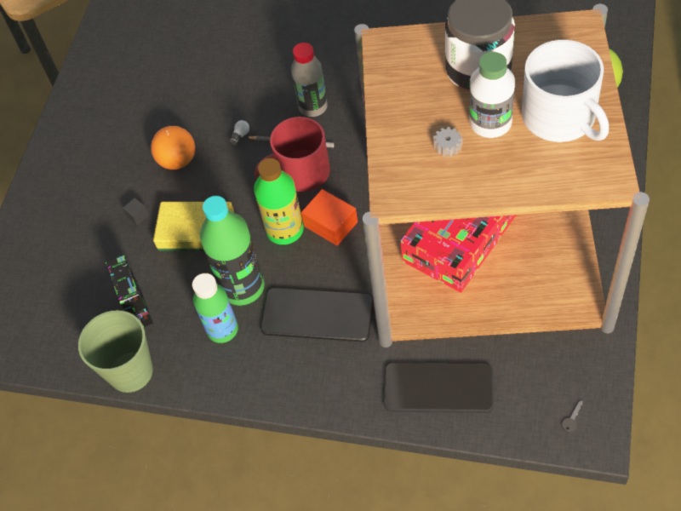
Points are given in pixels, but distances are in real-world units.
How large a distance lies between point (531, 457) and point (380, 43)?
21.89 inches

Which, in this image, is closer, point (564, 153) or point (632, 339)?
point (564, 153)

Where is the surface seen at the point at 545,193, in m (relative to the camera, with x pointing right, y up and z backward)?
(0.229, 0.069, -1.168)

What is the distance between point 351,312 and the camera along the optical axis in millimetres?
1448

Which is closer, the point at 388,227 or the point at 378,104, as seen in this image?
the point at 378,104

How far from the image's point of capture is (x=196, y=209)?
154.1 centimetres

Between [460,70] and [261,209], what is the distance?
0.38 m

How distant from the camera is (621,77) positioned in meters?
1.58

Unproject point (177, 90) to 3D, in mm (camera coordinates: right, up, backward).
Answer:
(-266, 269, -1705)

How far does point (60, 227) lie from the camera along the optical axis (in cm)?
158.1

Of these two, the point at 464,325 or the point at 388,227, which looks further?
the point at 388,227

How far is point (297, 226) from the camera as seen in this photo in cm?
150.8

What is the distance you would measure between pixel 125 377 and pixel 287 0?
753 mm

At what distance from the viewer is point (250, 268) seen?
1.42 meters

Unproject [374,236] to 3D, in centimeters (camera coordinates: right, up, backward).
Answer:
(3.9, 2.2, -118.8)

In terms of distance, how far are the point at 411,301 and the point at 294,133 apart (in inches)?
12.85

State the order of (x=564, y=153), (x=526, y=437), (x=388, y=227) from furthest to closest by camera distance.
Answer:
(x=388, y=227) → (x=526, y=437) → (x=564, y=153)

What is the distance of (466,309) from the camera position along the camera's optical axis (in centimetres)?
142.7

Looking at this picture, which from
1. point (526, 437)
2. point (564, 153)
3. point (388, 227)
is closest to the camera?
point (564, 153)

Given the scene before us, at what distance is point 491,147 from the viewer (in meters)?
1.21

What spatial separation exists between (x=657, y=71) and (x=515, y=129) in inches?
60.18

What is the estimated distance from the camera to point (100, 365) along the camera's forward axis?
1.41m

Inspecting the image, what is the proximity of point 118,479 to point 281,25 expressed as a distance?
1.01 meters
